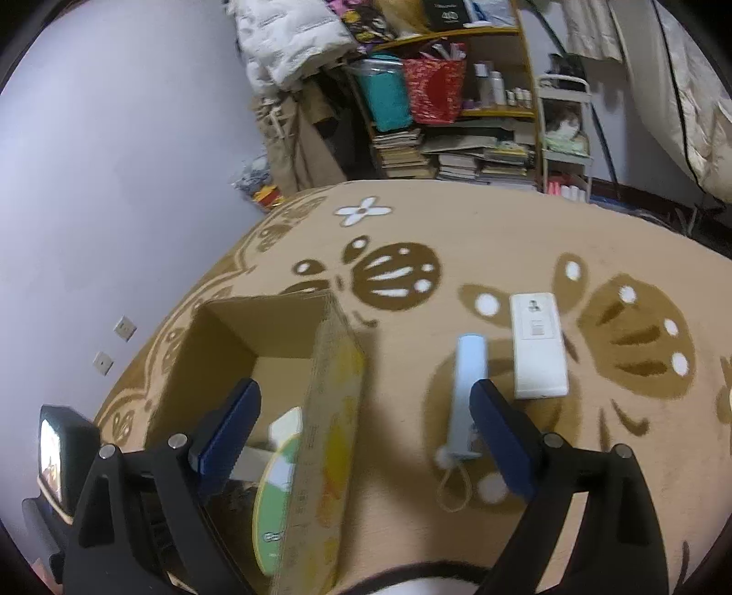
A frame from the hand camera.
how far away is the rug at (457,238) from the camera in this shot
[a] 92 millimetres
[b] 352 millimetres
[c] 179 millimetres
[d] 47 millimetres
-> b
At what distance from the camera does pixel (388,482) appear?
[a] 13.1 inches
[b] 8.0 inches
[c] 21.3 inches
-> b
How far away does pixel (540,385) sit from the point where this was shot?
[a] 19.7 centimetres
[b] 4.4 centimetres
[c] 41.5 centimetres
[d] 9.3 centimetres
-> a
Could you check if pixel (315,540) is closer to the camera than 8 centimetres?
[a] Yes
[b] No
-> b
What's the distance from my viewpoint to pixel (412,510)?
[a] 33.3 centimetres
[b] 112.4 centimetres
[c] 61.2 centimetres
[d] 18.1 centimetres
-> d
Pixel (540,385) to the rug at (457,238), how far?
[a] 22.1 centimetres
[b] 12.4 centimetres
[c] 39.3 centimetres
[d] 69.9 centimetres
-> a
